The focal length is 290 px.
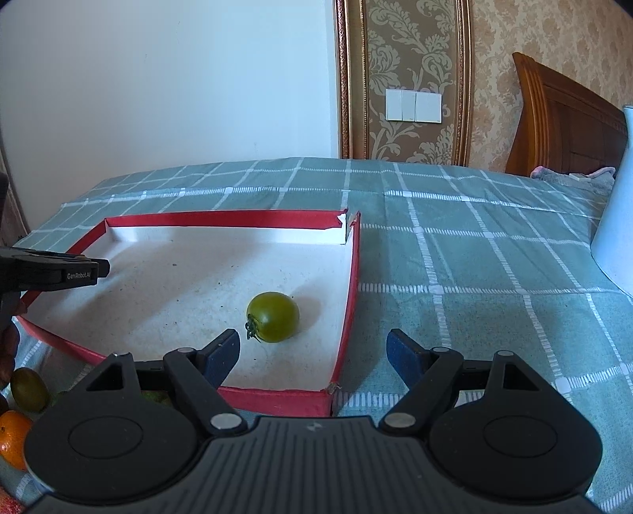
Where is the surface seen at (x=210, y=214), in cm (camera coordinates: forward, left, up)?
(30.3, 11.2, 5.3)

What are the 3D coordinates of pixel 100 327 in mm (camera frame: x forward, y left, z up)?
(209, 189, -57)

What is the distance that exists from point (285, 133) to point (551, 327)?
0.796m

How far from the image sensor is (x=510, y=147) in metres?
0.845

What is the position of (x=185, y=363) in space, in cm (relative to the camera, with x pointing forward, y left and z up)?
(8.1, 3.9, -3.1)

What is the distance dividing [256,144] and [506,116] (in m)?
0.858

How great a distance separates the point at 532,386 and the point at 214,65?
894 millimetres

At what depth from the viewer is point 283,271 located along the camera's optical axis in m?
0.266

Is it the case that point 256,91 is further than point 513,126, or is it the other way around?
point 513,126

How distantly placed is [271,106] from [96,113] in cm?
56.5

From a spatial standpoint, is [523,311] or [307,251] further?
[307,251]

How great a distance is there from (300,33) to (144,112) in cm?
49.9

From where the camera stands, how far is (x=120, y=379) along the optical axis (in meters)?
0.074

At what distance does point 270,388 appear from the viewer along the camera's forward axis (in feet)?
0.559

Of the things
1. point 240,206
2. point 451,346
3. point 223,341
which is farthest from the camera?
point 240,206

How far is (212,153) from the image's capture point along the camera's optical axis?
796mm

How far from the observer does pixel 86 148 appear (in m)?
0.694

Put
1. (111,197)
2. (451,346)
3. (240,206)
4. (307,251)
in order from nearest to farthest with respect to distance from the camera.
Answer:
(451,346) < (307,251) < (240,206) < (111,197)

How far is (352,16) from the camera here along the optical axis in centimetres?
54.6

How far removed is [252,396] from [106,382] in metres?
0.080

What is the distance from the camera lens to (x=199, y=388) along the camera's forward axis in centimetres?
6.8

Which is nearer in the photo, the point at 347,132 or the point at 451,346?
the point at 451,346

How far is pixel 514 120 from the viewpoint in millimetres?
790
